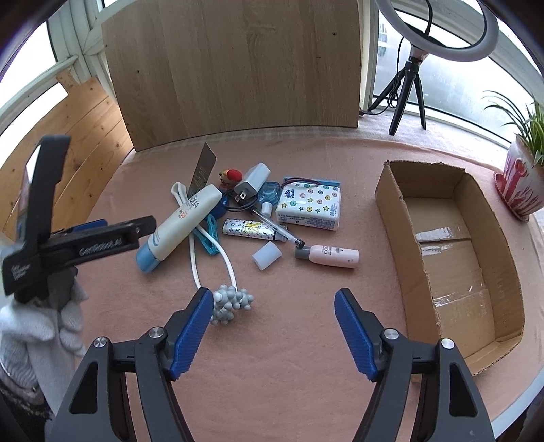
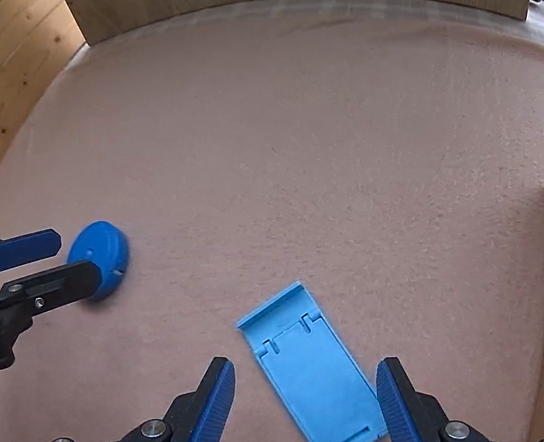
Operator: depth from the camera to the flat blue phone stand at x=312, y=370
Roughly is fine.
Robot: around 131 mm
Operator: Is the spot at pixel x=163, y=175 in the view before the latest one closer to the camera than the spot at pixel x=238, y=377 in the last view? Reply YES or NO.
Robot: NO
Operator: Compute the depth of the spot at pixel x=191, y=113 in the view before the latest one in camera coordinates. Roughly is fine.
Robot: around 390 mm
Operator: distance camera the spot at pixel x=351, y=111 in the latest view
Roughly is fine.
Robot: around 190 mm
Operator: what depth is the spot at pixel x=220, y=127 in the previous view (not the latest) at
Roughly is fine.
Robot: around 411 mm
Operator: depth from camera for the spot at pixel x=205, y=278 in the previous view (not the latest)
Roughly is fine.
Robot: around 229 mm
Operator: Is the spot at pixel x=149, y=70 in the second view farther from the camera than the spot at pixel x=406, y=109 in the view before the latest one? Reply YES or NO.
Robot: NO
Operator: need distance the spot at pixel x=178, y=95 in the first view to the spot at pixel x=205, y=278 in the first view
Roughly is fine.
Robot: around 393 mm
